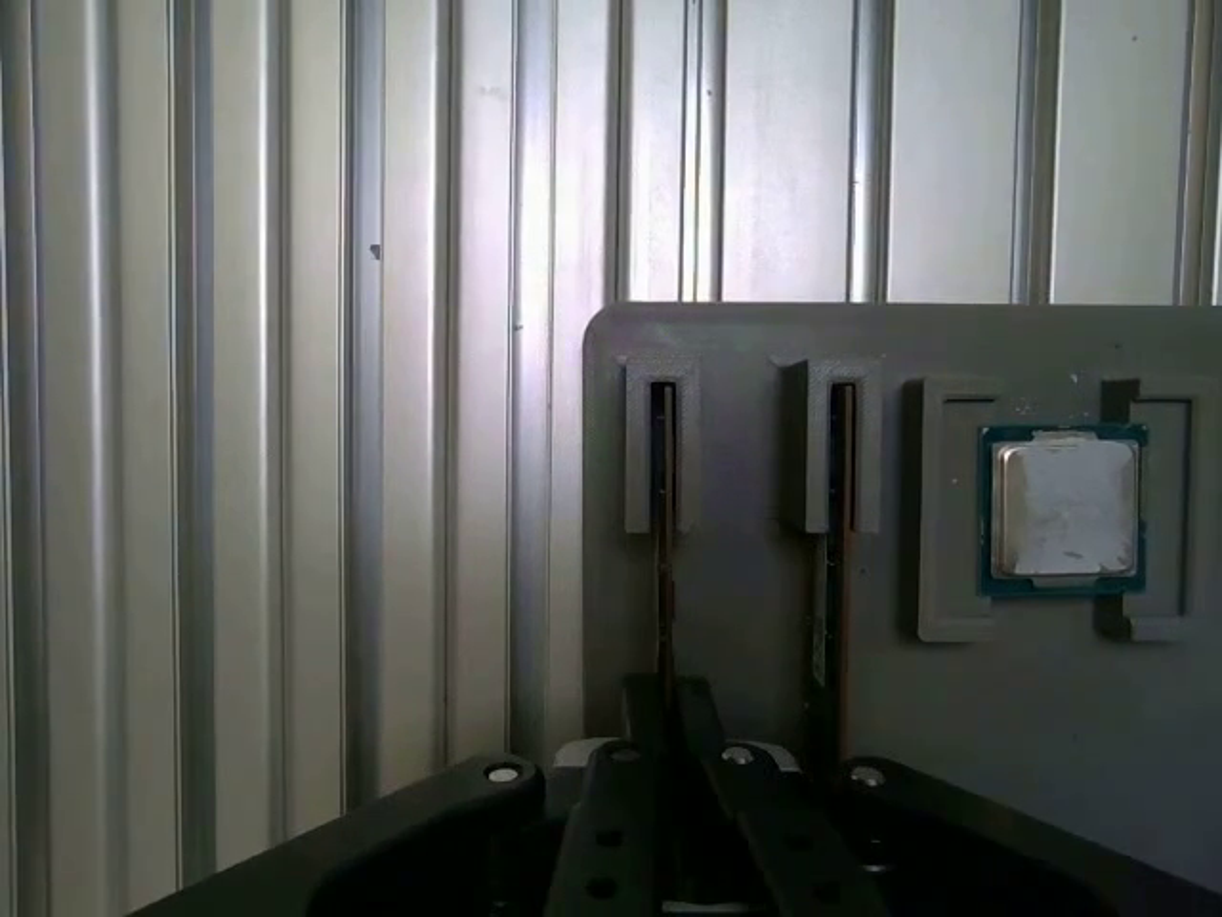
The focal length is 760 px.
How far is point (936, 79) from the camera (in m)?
0.17
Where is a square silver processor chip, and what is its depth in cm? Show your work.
Position in the image: (1066, 514)
Endpoints: (1065, 432), (1065, 583)
Span in the image = 583 - 432 = 151 px
Real span: about 3.3 cm
Distance from the camera = focal length * real span / span in the image = 760 * 3.3 / 151 = 16.6 cm
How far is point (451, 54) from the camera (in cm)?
17.4
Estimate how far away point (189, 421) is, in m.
0.18
